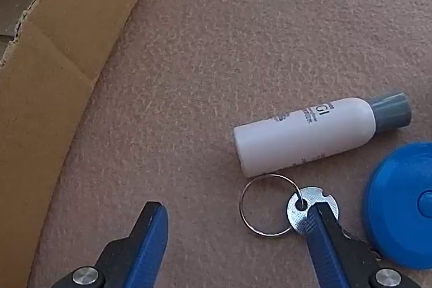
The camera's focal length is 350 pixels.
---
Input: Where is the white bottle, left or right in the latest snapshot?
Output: right
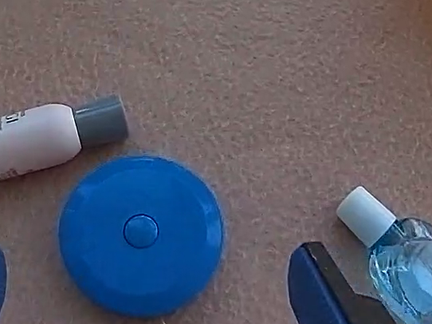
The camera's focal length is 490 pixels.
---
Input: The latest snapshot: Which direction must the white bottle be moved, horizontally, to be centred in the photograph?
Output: right
